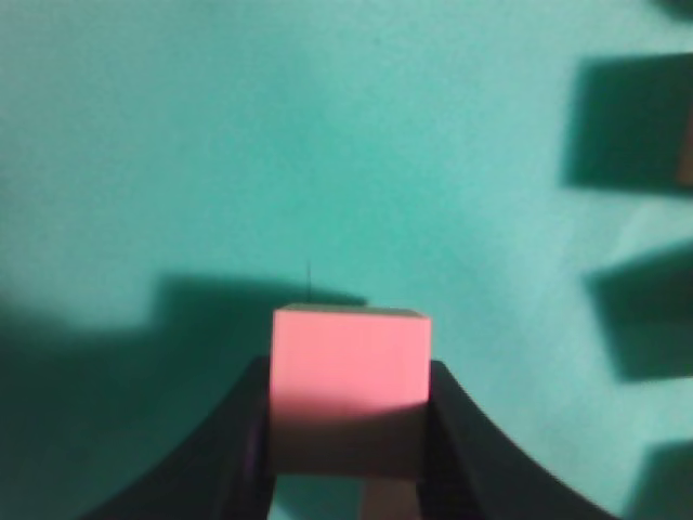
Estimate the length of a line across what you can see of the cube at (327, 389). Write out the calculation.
True span ≈ 3.0 cm
Opposite edges: (269, 387), (427, 395)
Apparent span = √((427 - 269)² + (395 - 387)²) = 158 px
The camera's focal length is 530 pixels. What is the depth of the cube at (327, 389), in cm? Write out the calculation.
Distance = focal length × true span / apparent span = 530 × 3.0 / 158 = 10.1 cm
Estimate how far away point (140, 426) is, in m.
0.163
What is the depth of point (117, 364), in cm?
16.0
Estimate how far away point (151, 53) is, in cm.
14.4
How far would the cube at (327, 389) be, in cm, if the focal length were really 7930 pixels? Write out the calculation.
Distance = focal length × true span / apparent span = 7930 × 3.0 / 158 = 150.6 cm
